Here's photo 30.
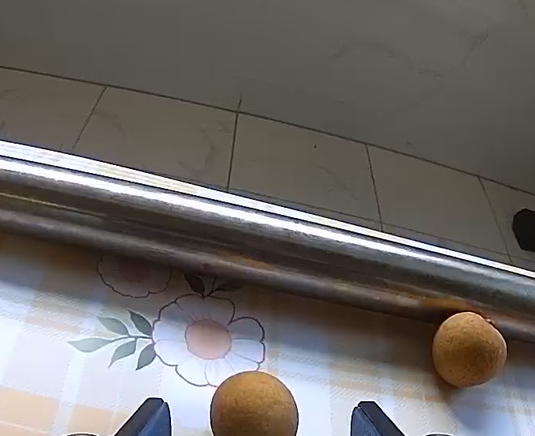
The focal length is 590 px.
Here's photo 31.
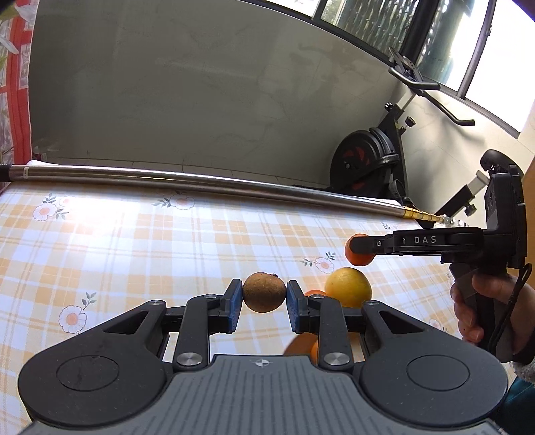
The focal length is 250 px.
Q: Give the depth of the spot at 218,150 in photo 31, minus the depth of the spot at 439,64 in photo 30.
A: 18.8 centimeters
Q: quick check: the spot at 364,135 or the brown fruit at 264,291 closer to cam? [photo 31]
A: the brown fruit at 264,291
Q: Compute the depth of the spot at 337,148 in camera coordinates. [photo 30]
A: approximately 127.3 centimeters
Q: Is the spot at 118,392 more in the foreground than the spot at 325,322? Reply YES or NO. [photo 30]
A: YES
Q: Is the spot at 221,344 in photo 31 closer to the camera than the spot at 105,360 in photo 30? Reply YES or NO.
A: NO
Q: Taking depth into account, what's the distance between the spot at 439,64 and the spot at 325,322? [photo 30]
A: approximately 109.2 centimeters
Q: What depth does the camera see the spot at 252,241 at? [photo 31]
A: approximately 33.8 centimeters
